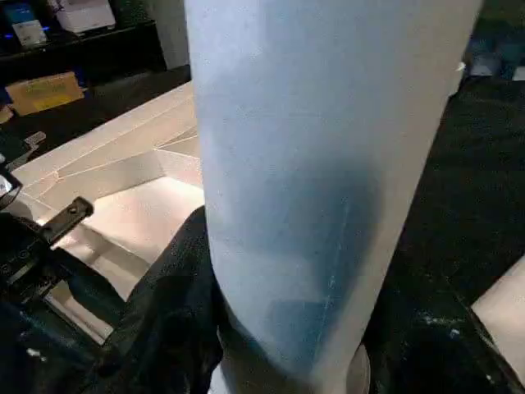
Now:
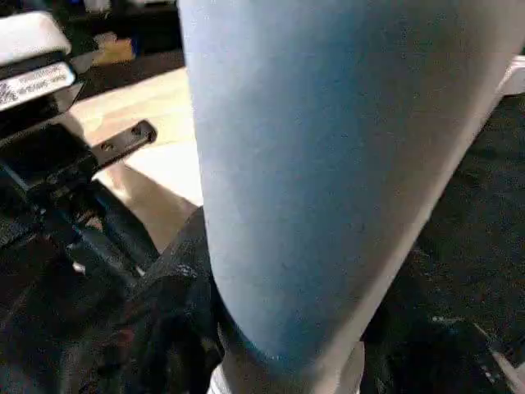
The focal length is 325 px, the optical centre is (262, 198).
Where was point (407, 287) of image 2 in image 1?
on the gripper
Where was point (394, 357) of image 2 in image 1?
on the gripper
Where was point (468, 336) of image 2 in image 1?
on the gripper
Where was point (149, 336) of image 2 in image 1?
on the gripper
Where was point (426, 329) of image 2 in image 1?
on the gripper
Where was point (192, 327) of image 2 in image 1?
on the gripper
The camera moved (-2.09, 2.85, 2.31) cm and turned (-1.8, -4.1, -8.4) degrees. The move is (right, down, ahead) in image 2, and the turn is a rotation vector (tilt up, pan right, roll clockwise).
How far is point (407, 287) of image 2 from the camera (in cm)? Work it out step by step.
Same point in image 1: it moves with the camera, so can't triangulate
Depth ≈ 6.9 cm
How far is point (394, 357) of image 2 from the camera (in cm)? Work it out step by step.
Same point in image 1: it moves with the camera, so can't triangulate
Depth ≈ 6.8 cm
